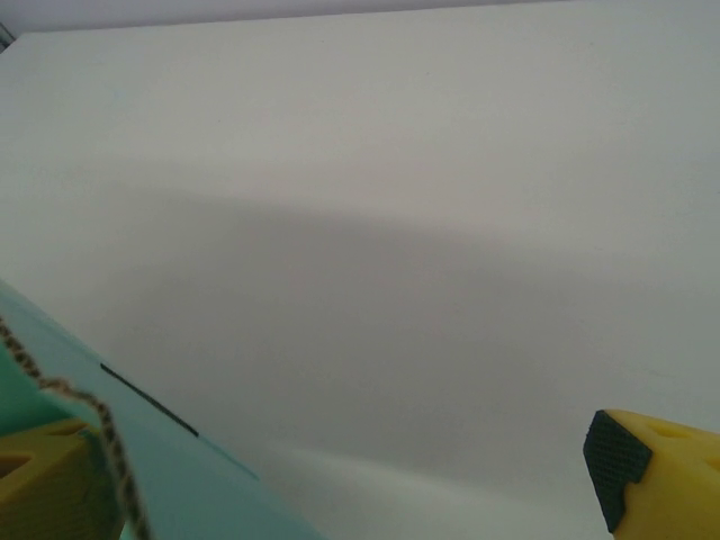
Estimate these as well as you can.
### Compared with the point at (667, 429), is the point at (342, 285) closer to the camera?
No

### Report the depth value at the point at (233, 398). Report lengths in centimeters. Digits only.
25.7

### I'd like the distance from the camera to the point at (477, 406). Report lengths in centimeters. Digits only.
22.7

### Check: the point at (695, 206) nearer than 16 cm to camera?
No

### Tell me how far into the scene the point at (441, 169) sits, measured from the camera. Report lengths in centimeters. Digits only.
32.1

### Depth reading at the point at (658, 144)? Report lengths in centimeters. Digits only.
29.4

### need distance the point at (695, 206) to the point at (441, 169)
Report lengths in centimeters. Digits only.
15.9

